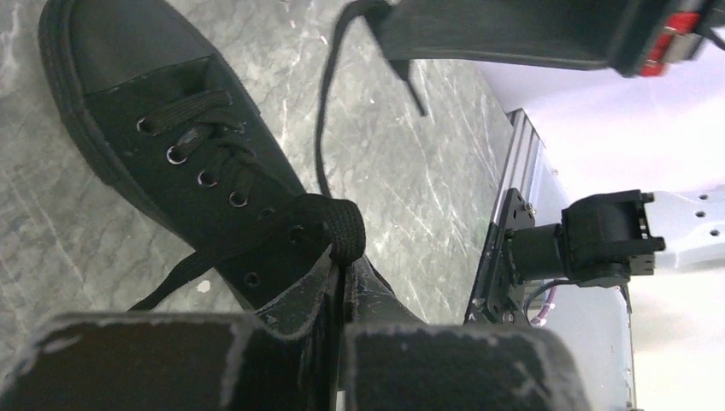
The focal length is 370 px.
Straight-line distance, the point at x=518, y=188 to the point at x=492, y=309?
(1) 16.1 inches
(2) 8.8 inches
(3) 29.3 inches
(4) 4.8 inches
2
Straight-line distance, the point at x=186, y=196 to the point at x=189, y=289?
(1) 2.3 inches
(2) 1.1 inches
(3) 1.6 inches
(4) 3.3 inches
1
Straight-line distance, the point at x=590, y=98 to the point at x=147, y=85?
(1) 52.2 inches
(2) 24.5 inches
2
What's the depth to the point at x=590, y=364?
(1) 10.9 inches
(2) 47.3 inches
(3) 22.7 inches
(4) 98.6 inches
3
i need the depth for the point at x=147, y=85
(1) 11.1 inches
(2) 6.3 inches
2
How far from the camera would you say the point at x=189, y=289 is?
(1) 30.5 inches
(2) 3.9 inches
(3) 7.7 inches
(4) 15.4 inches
3
